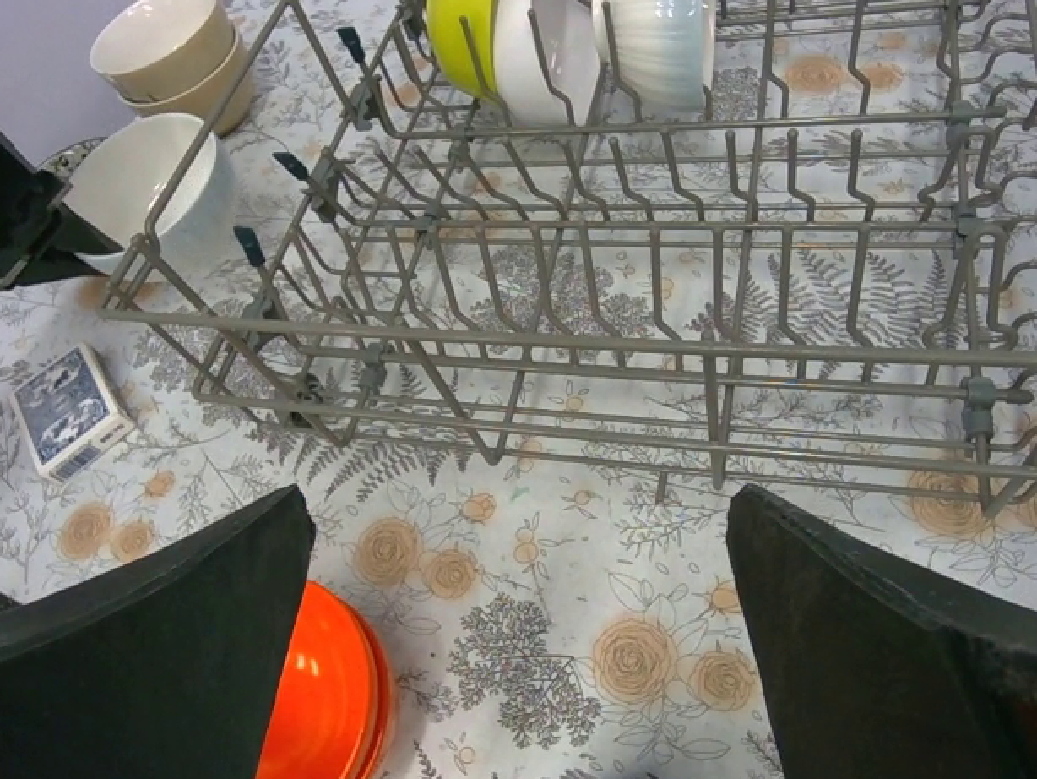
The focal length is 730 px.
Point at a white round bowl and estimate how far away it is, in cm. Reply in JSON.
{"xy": [674, 43], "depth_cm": 39.4}
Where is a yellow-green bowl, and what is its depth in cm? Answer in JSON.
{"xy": [466, 75], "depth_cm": 46.6}
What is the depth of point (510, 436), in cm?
42.4
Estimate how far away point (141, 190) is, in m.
0.515
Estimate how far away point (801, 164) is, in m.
0.467
